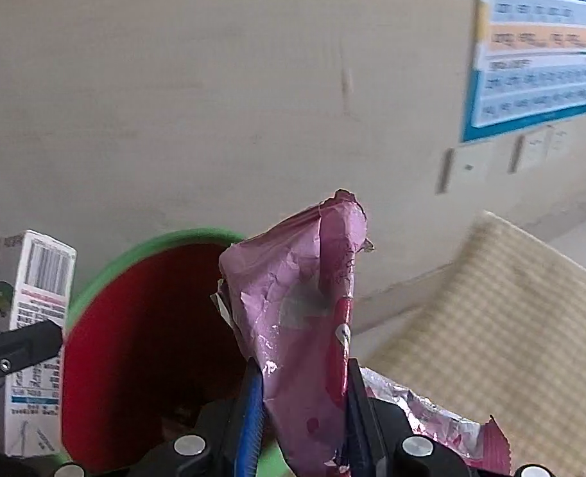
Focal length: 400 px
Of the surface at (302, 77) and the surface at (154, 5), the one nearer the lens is the surface at (154, 5).
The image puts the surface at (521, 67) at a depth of 0.493 metres.
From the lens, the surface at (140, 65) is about 0.331 metres away.
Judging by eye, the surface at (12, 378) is 0.137 metres from the camera.
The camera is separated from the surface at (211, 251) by 0.354 metres.
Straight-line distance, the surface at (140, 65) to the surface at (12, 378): 0.298 metres.
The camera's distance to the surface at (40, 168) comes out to 0.350 metres.
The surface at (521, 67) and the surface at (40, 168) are 0.657 metres apart.
